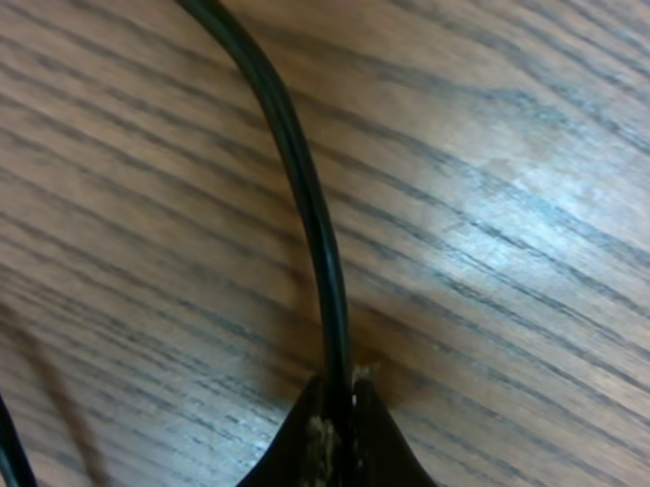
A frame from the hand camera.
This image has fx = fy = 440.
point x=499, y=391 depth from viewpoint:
3.7in
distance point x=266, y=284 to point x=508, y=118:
2.4in
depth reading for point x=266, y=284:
3.7in
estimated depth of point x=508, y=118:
3.3in
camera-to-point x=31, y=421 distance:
4.2in
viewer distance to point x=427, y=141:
3.4in
